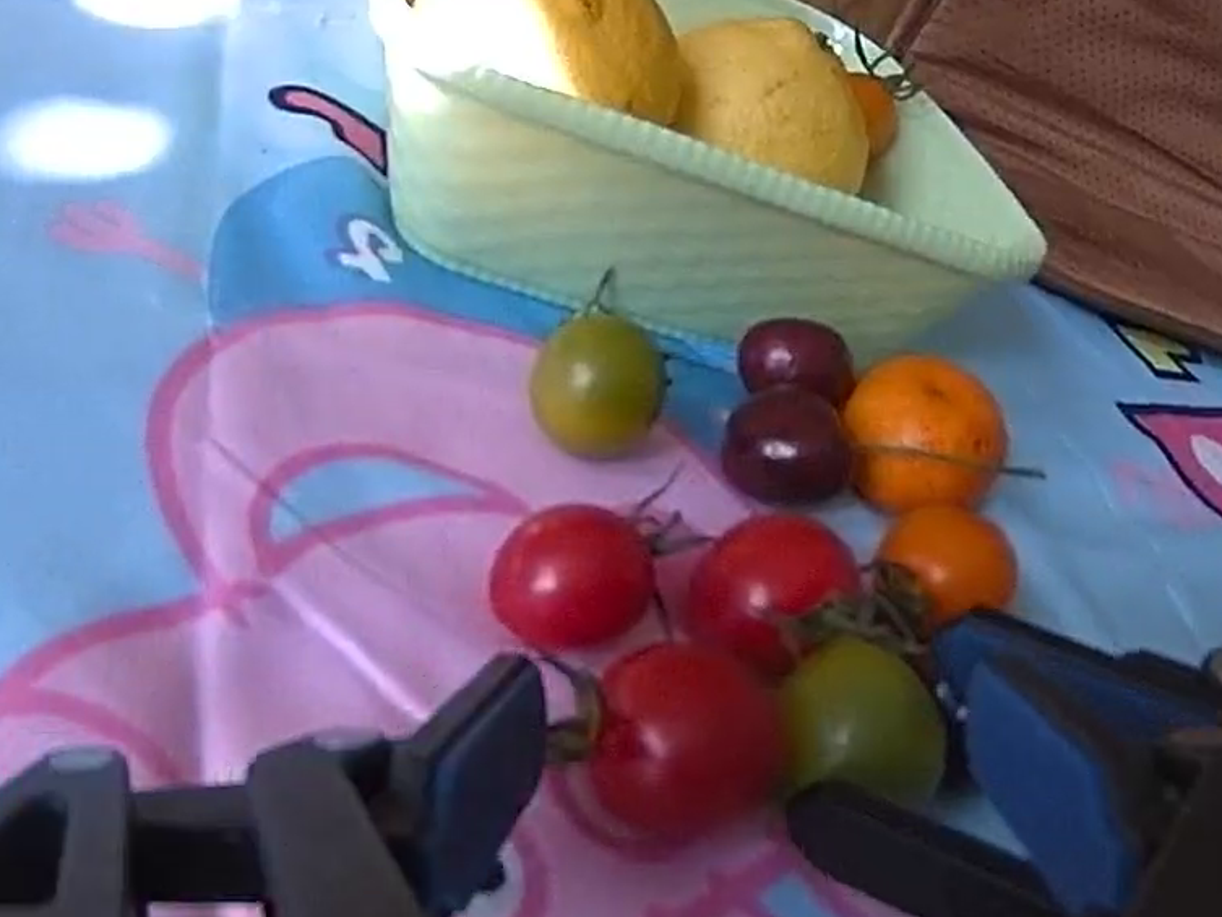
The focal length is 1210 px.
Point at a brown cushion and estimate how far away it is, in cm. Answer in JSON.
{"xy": [1187, 28], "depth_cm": 55.3}
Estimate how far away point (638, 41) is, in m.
0.271
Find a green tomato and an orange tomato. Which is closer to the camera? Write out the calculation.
Green tomato: pixel (601, 378), depth ≈ 22.6 cm
Orange tomato: pixel (925, 430), depth ≈ 26.2 cm
Comparison: 22.6 < 26.2
Closer: green tomato
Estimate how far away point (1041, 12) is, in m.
0.523
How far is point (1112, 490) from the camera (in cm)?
33.9
